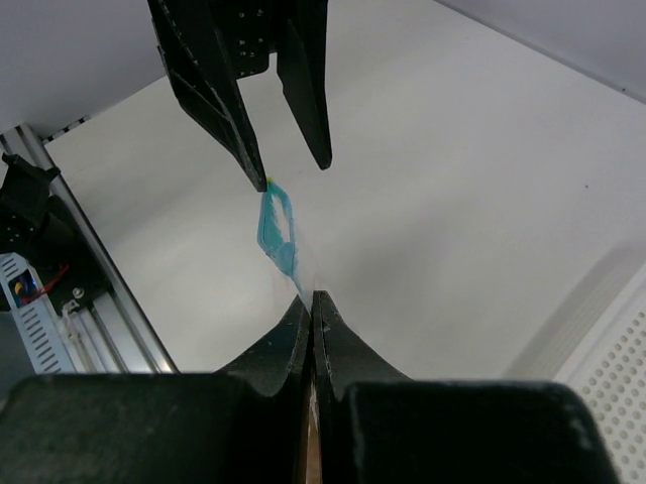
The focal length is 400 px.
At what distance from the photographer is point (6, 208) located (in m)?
0.40

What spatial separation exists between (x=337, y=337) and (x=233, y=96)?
0.14m

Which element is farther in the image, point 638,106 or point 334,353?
point 638,106

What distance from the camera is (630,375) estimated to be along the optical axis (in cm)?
38.2

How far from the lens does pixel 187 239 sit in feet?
1.72

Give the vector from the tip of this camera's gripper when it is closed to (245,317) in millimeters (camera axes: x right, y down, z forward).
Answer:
(-86, 63, 312)

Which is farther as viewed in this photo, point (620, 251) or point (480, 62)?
point (480, 62)

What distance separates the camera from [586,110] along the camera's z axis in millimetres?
557

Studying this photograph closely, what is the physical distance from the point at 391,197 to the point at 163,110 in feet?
1.36

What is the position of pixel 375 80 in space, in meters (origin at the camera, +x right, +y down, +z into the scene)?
(0.085, -0.266, 0.633)

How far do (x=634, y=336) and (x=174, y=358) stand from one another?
1.608ft

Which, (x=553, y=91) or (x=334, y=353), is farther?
(x=553, y=91)

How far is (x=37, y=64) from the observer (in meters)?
0.63

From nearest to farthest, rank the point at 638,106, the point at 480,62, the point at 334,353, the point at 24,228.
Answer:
the point at 334,353, the point at 24,228, the point at 638,106, the point at 480,62

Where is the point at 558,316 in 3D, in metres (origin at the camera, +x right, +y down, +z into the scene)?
(0.253, 0.076, 0.421)

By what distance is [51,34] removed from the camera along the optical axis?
62.0 centimetres

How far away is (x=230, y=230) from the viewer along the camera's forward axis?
522mm

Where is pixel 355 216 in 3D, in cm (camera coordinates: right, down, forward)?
(4.2, -3.8, 51.0)

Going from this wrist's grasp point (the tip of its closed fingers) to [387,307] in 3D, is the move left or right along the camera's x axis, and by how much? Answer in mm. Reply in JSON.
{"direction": "right", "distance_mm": 76}

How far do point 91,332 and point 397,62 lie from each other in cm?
59.9

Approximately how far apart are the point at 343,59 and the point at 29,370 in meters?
0.63

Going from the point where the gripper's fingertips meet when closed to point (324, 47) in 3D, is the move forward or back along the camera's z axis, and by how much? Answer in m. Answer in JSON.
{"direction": "forward", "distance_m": 0.049}

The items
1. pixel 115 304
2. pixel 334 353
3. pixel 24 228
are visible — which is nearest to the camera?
pixel 334 353

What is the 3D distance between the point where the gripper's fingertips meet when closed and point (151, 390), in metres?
0.12

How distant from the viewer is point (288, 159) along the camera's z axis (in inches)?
22.46

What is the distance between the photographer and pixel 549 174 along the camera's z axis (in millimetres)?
510

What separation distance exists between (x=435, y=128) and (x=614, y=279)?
0.29 meters
